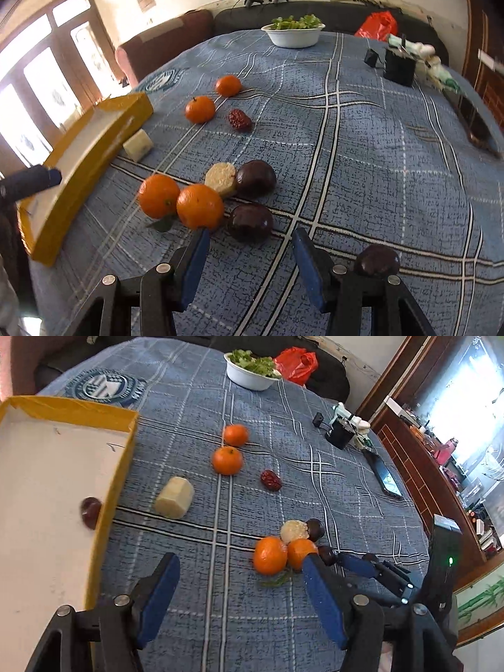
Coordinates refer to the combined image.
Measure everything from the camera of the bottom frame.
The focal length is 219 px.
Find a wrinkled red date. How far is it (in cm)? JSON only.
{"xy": [271, 480], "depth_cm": 27.9}
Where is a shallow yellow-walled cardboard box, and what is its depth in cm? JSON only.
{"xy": [114, 487], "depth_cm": 16.5}
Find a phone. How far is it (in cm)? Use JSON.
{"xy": [386, 479], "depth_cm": 44.7}
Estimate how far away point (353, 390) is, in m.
1.550
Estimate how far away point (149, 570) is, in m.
0.169
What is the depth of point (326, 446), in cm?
41.7
